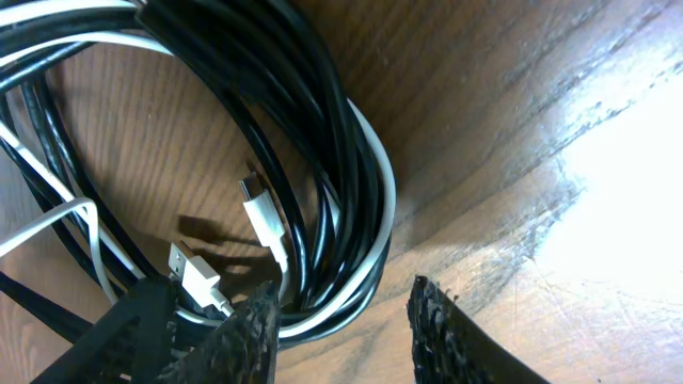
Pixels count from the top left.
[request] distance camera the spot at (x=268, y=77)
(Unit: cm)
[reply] The depth is 8.2 centimetres.
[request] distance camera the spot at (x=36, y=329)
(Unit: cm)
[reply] The depth is 30.1 centimetres.
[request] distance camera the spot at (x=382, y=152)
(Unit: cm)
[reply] The depth is 8.9 centimetres.
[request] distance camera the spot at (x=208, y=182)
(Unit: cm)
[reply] The depth is 12.6 centimetres.
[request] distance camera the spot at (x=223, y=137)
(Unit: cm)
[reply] The depth is 11.2 centimetres.
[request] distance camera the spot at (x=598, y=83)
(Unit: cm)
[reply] The depth is 7.0 centimetres.
